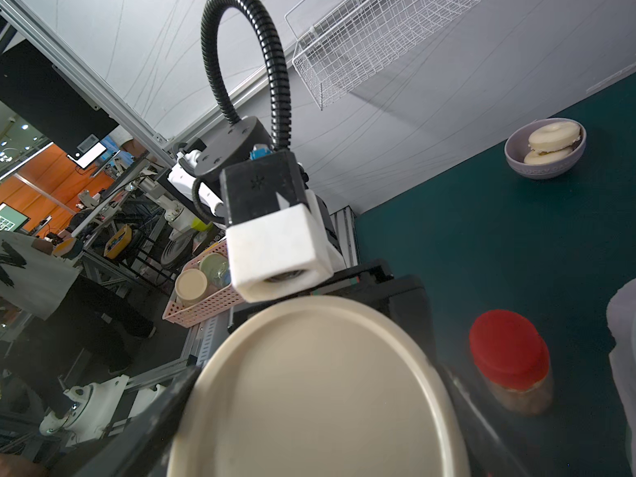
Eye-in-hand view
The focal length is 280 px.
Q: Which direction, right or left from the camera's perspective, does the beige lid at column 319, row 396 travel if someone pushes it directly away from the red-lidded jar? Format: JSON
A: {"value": "left"}
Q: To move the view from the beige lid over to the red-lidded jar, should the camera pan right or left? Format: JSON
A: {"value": "right"}
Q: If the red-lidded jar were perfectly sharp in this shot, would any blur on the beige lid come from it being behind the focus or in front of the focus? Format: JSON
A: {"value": "in front of the focus"}
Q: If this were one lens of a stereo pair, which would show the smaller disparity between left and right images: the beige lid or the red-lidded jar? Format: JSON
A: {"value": "the red-lidded jar"}
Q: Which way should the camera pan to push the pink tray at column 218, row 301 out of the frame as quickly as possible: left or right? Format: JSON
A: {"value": "right"}
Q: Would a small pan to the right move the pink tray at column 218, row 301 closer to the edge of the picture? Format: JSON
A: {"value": "yes"}
